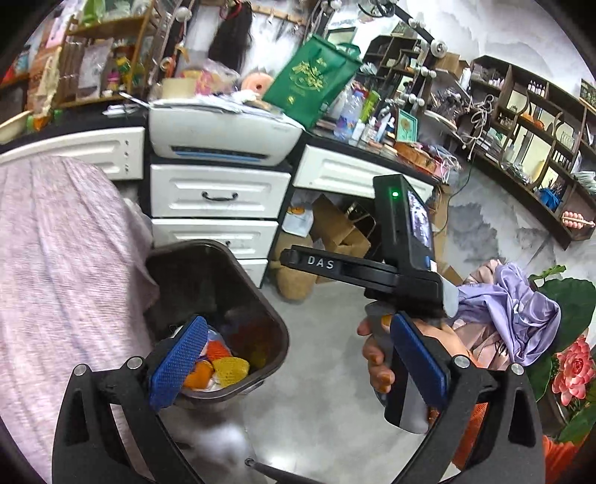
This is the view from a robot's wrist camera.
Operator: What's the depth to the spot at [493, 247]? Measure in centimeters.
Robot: 112.2
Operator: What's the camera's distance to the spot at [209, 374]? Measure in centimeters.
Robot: 44.4
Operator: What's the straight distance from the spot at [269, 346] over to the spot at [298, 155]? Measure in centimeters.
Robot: 55.9
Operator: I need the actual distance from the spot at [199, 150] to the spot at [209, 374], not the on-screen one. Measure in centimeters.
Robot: 55.7
